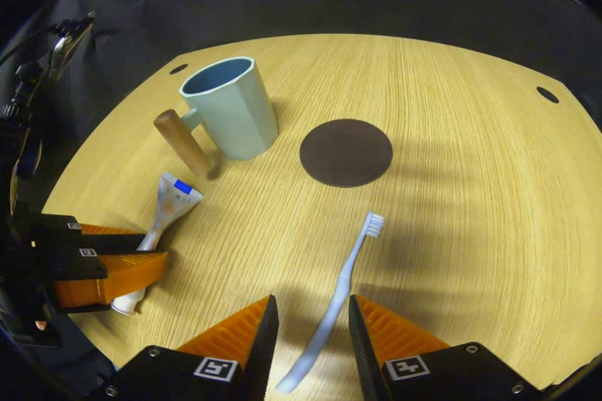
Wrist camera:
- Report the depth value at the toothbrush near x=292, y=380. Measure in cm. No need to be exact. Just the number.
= 11
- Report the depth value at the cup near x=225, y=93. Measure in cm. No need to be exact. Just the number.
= 15
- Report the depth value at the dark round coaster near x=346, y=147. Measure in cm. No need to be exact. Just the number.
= 21
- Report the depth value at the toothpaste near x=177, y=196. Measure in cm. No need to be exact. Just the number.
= 19
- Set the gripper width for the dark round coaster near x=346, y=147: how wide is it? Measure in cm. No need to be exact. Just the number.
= 8
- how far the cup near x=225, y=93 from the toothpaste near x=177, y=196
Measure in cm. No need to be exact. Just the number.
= 11
